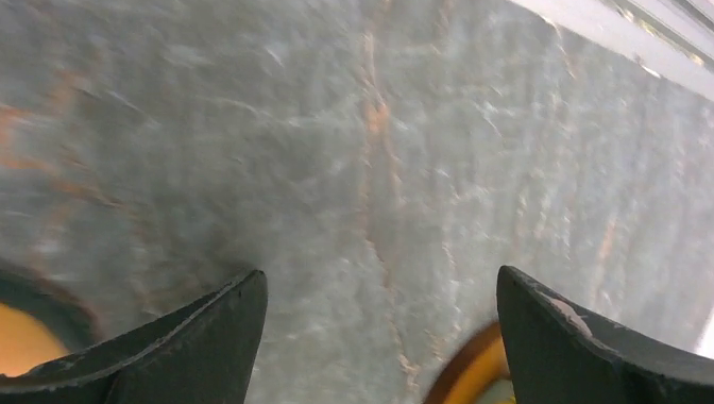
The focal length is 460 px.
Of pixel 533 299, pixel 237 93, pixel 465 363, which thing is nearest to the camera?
pixel 533 299

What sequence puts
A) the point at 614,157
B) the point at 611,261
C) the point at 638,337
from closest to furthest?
the point at 638,337 < the point at 614,157 < the point at 611,261

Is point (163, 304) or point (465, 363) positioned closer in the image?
point (163, 304)

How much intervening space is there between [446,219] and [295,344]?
80mm

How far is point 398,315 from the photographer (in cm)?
19.7

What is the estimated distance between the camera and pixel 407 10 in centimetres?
15.2

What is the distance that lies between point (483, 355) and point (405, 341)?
1.96 inches

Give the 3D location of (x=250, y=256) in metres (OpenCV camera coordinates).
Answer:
(-0.034, 0.018, 0.149)

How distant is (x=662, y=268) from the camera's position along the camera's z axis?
0.360 meters

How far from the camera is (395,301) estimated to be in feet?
0.633

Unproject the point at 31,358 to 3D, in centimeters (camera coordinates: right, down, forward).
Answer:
(-8.5, 4.1, 12.2)

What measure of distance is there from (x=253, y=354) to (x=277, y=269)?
2.9 centimetres

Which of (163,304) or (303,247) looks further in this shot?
(303,247)

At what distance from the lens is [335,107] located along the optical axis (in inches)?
5.86

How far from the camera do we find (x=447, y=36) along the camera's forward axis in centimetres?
16.4

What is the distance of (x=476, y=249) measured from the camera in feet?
0.696

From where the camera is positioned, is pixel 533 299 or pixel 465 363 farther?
pixel 465 363

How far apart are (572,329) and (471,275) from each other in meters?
0.127

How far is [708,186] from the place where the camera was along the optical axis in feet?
1.174

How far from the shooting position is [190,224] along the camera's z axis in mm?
135

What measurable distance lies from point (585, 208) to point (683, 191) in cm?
13.7

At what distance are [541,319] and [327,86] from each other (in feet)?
0.300

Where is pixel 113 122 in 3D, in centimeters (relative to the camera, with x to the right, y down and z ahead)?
(-6.0, -1.9, 11.7)
